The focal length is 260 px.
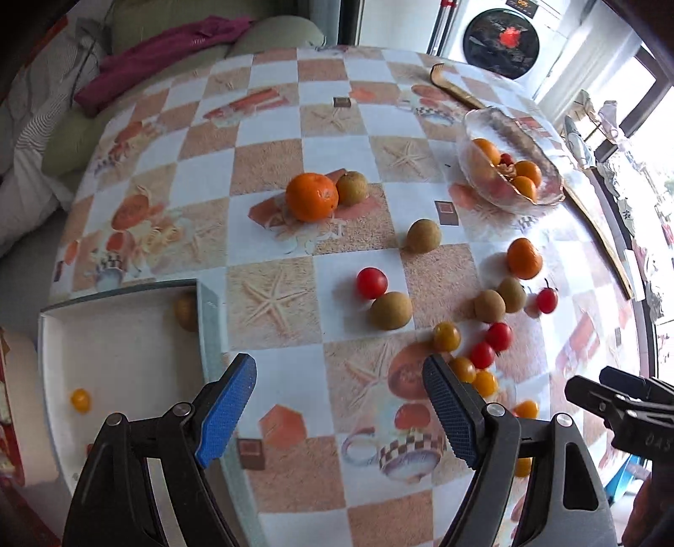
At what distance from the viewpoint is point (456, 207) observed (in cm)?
21.1

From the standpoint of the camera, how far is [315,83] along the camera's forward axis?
0.832 feet

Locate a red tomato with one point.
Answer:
(372,283)

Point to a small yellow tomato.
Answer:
(80, 399)

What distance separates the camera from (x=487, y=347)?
0.160 meters

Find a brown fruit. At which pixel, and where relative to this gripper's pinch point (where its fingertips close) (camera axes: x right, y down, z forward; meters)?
(185, 310), offset (-0.098, -0.020, 0.014)

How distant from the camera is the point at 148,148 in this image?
0.701 ft

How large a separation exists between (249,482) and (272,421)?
0.054 meters

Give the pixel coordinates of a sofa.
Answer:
(168,25)

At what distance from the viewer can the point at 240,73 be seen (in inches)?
9.96

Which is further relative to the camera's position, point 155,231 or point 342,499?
point 155,231

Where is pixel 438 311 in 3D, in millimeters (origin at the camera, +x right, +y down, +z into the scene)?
(73, 18, 182)

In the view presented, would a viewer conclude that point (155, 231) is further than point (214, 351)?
Yes

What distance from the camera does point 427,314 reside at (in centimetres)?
18.1

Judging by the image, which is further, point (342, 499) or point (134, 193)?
point (134, 193)

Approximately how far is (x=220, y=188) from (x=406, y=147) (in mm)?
182

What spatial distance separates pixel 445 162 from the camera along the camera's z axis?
0.226 meters

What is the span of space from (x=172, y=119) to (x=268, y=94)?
5.12 inches

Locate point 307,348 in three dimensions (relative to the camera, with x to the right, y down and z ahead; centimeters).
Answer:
(-2.1, 4.1, 16.9)

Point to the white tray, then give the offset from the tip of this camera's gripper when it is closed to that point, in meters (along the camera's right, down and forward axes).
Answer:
(126, 349), offset (-0.171, 0.015, 0.022)

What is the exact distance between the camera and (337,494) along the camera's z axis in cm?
14.0

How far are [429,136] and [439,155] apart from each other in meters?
0.029
